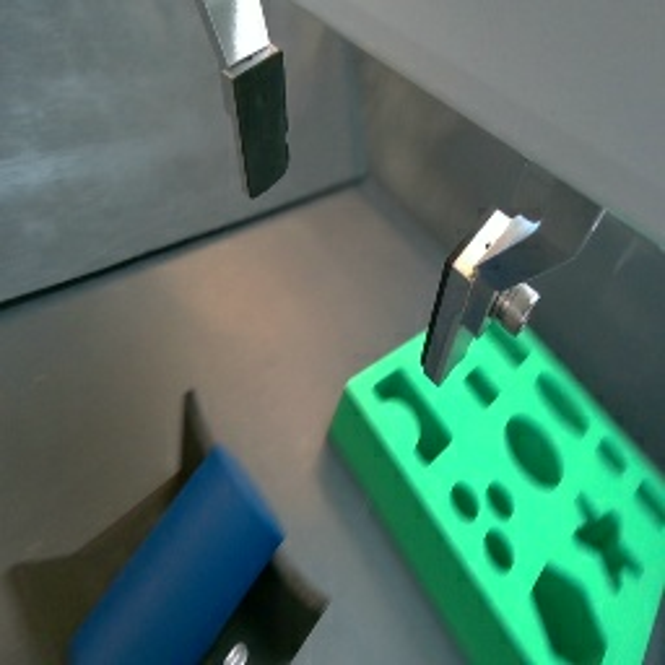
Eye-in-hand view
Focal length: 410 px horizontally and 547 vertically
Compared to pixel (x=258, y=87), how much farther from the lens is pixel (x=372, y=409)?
Relative to pixel (x=258, y=87), pixel (x=372, y=409) is further back by 17.0 cm.

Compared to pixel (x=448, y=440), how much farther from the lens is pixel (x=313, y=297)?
Relative to pixel (x=448, y=440), pixel (x=313, y=297) is further back by 11.3 cm.

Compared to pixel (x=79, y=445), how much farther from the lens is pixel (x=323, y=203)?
Relative to pixel (x=79, y=445), pixel (x=323, y=203) is further back by 26.3 cm.

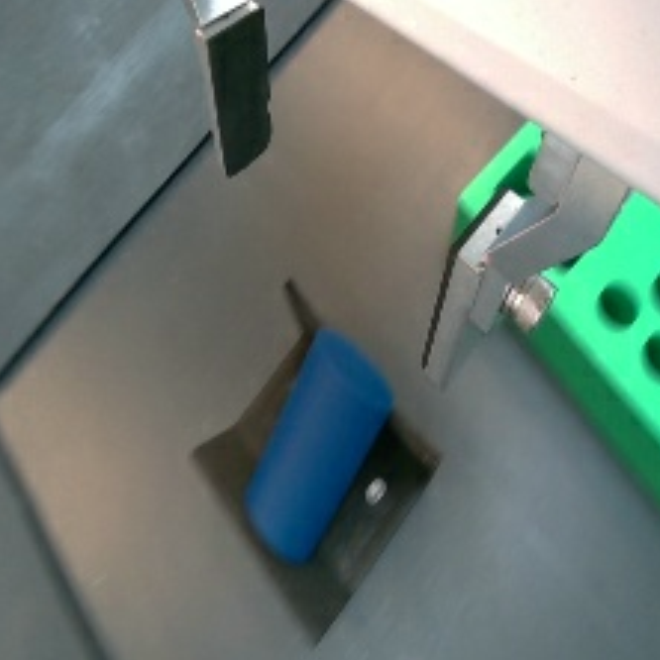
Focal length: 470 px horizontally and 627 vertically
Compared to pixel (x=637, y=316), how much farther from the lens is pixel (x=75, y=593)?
Relative to pixel (x=637, y=316), pixel (x=75, y=593) is further back by 4.5 cm.

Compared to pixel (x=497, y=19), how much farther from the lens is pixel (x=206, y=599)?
Relative to pixel (x=497, y=19), pixel (x=206, y=599) is further back by 24.0 cm.

